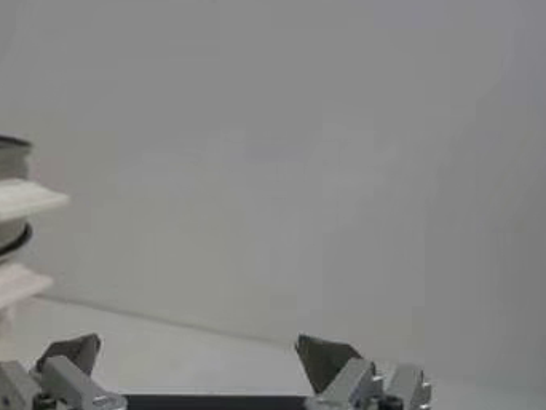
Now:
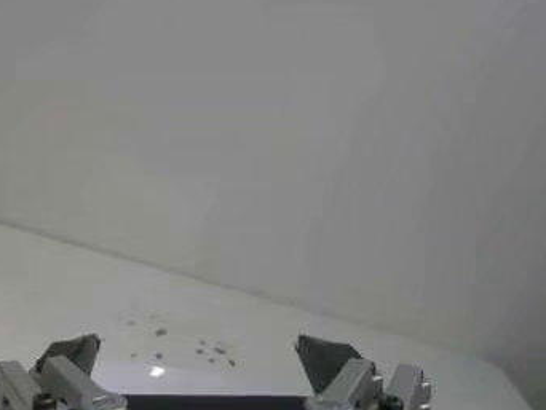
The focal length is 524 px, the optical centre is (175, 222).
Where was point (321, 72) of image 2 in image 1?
[361, 134]
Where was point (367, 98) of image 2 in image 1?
[409, 154]
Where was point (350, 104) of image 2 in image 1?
[392, 161]
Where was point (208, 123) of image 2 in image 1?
[256, 191]
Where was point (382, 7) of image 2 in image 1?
[412, 69]
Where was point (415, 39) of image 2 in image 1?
[449, 95]
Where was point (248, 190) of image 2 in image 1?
[301, 252]
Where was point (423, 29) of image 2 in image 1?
[456, 85]
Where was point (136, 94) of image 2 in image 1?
[184, 171]
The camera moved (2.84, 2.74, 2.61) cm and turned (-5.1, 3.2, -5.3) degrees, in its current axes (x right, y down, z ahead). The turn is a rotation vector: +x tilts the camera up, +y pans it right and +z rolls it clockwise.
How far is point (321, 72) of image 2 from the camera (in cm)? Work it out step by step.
Match in image 1: (361, 134)
Lens distortion: small
Without the rotation = (361, 134) rotated by (5.1, -3.2, 5.3) degrees = (341, 104)
Disparity in y = 104 - 72 = 32 px
Pixels from centre = 104 - 222 = -118 px
Depth = (focal length · move down - pixels from centre · move ahead) / disparity = (524 · 2.74 - (-118) · 2.61) / 32 = (1435.76 - (-307.98)) / 32 = 1743.74 / 32 = 54.5 cm
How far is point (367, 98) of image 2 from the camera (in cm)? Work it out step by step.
Match in image 1: (409, 154)
Lens distortion: small
Without the rotation = (409, 154) rotated by (5.1, -3.2, 5.3) degrees = (385, 129)
Disparity in y = 129 - 98 = 31 px
Pixels from centre = 129 - 222 = -93 px
Depth = (focal length · move down - pixels from centre · move ahead) / disparity = (524 · 2.74 - (-93) · 2.61) / 31 = (1435.76 - (-242.73)) / 31 = 1678.49 / 31 = 54.1 cm
